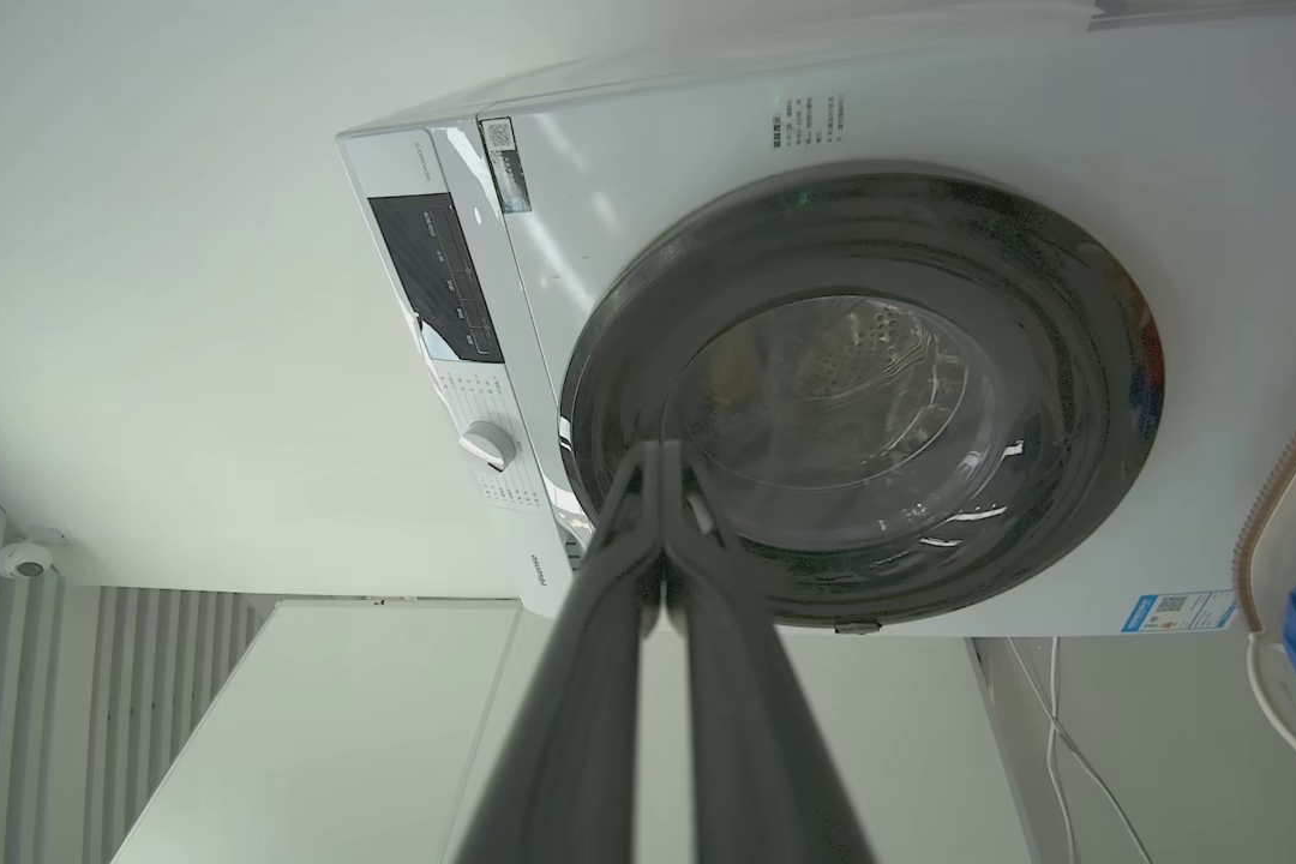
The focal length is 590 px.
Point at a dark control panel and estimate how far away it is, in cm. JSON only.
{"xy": [436, 277], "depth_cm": 50.2}
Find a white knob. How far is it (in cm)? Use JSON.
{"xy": [486, 443], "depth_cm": 58.7}
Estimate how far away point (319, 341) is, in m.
1.266
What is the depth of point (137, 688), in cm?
200.8
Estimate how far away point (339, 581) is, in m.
1.775
